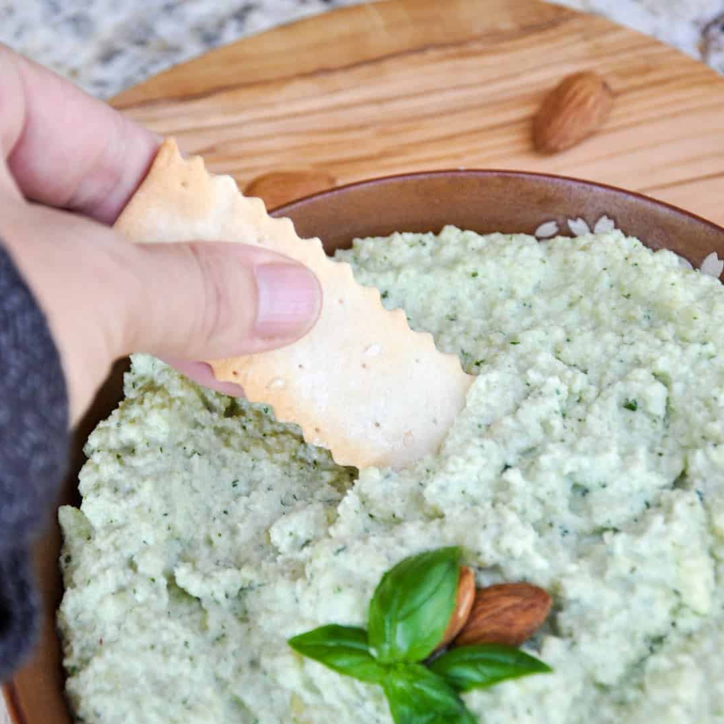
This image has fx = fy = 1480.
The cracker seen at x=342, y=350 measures 3.0 centimeters across.
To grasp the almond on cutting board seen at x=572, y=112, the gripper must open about 1.4 centimeters.
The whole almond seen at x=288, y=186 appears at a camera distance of 35.3 centimeters.
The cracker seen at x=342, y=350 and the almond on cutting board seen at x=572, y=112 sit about 10.6 centimeters from each other.
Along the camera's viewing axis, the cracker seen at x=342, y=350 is 28.3 centimeters out.
